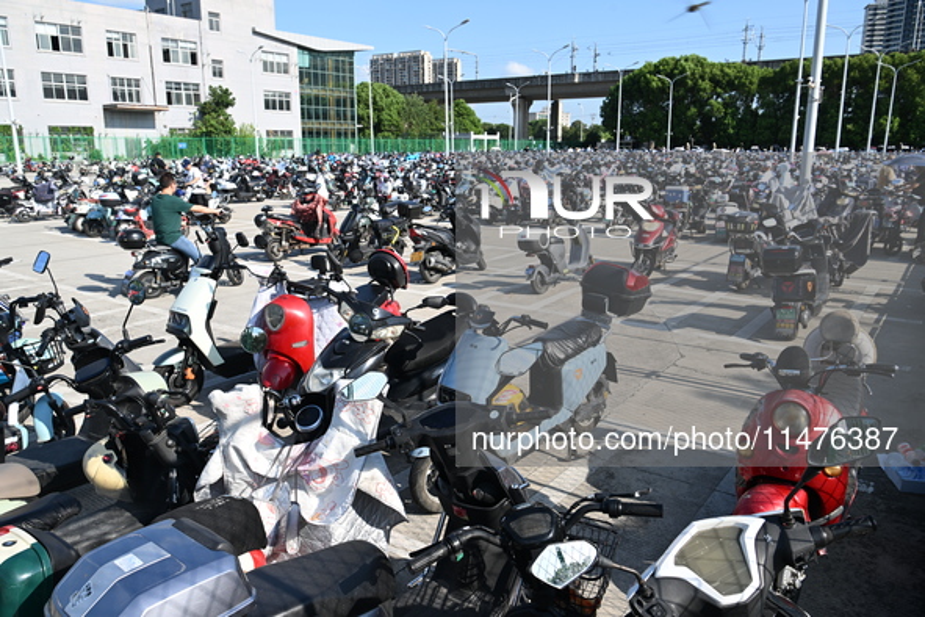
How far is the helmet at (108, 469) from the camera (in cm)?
343.0
